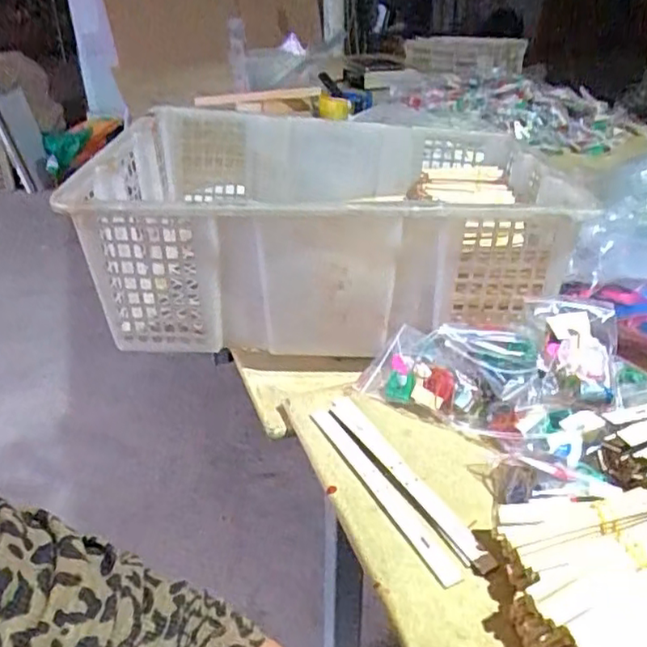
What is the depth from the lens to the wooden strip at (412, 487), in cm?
50.3
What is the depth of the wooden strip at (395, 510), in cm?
48.6
